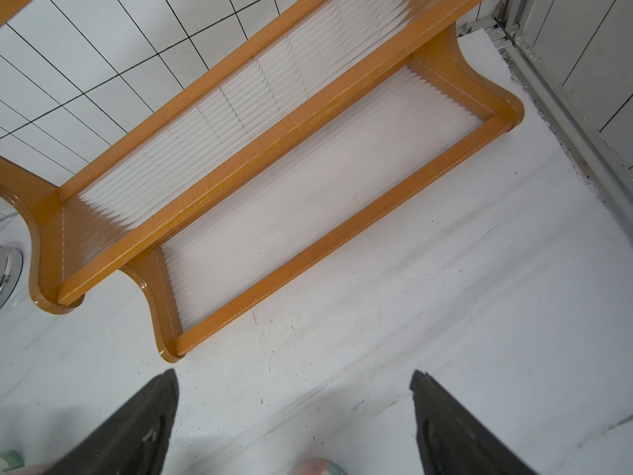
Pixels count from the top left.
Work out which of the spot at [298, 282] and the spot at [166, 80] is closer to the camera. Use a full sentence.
From the camera's viewpoint, the closer of the spot at [298, 282] and the spot at [166, 80] is the spot at [298, 282].
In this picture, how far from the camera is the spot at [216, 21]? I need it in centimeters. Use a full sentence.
From where the picture was taken, the spot at [216, 21] is about 38.0 centimeters away.
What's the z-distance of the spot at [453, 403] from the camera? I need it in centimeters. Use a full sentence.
Along the camera's viewing axis, the spot at [453, 403] is 8.0 centimeters out.
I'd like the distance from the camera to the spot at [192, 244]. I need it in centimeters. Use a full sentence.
The camera sees the spot at [192, 244] at a depth of 39.8 centimeters.
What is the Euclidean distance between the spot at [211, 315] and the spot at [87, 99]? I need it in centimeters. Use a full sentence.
The distance from the spot at [211, 315] to the spot at [87, 99] is 42.3 centimeters.
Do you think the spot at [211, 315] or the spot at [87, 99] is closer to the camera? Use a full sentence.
Of the two, the spot at [211, 315] and the spot at [87, 99], the one nearest the camera is the spot at [211, 315].
